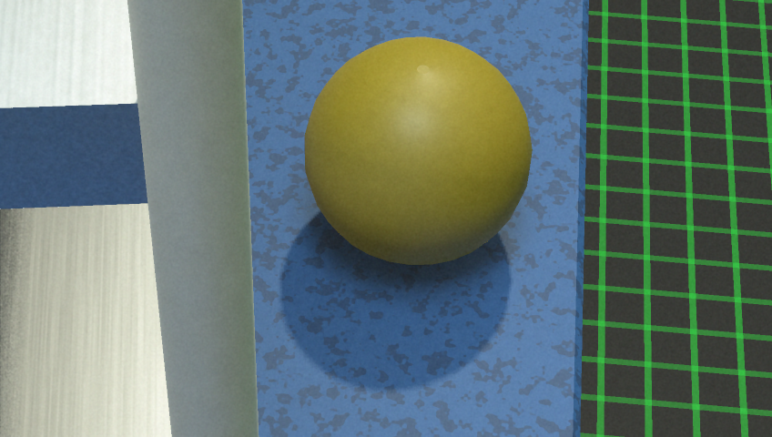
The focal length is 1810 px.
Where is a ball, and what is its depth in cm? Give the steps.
Location: (418, 151)
Edge pixels: (305, 151), (532, 151)
Size in the image = 532 − 305 = 227 px
True size ≈ 5.5 cm
Distance from the camera = focal length × true size ÷ size in the image = 1810 × 5.5 ÷ 227 = 43.9 cm
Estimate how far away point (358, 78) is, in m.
0.434
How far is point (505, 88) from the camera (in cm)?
44.0
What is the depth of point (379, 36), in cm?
52.0
